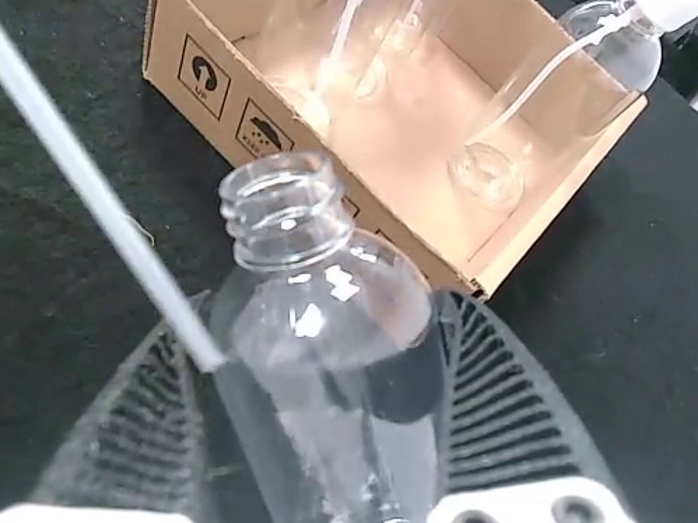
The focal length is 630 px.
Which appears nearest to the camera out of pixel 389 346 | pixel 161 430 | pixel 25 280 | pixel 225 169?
pixel 161 430

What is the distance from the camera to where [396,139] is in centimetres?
28.0

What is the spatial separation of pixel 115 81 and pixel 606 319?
227 mm

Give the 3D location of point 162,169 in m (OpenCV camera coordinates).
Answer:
(-0.069, -0.034, 0.235)

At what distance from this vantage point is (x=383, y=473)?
5.15 inches

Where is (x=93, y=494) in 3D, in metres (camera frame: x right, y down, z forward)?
(-0.038, 0.035, 0.098)

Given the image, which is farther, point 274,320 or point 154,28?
point 154,28

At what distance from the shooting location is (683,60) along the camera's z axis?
54.07 inches

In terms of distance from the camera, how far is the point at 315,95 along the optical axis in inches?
10.51

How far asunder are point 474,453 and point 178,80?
0.185 metres

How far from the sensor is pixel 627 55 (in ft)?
0.699

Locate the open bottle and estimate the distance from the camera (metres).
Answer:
(322, 364), 0.132 metres

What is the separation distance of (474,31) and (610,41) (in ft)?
0.348

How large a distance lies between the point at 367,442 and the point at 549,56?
16.8cm

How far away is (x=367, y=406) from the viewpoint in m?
0.133

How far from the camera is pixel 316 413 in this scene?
0.134m

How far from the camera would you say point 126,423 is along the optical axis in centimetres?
11.3

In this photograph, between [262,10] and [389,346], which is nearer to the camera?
[389,346]
